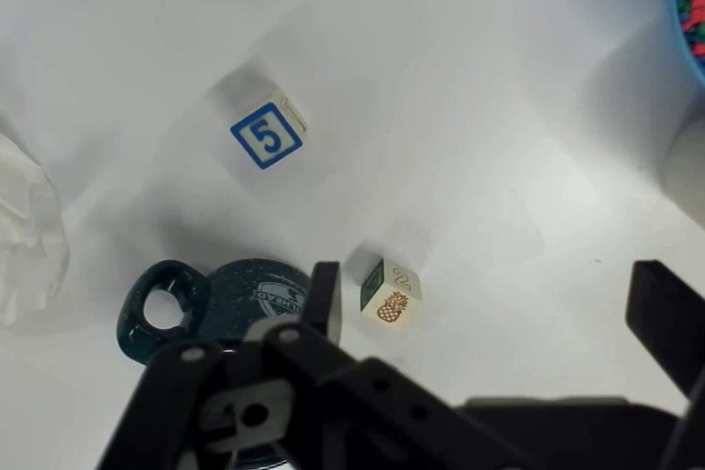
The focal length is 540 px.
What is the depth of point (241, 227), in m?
0.36
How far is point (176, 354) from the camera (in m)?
0.11
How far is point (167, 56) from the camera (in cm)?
30.6
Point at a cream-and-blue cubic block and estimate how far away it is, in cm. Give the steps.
Location: (267, 130)
Edge pixels: (244, 150), (297, 112)
Size in pixels = √((297 - 244)² + (150 - 112)²) = 65 px
Physical size ≈ 3.9 cm
Distance from the camera = focal length · physical size / size in pixels = 540 · 3.9 / 65 = 32.4 cm
